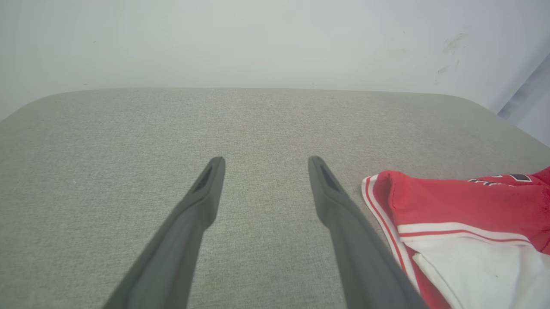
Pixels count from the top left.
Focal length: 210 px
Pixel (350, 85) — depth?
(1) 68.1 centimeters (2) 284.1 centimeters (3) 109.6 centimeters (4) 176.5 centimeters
(1)

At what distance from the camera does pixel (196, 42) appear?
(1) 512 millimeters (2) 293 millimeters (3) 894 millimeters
(1)

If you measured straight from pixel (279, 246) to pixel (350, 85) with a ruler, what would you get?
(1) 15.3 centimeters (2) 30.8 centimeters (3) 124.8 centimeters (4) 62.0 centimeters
(4)

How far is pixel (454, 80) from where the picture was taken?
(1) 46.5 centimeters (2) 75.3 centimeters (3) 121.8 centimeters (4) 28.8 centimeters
(2)

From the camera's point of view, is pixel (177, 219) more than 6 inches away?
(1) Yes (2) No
(2)

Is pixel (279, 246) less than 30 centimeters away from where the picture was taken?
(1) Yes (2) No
(1)

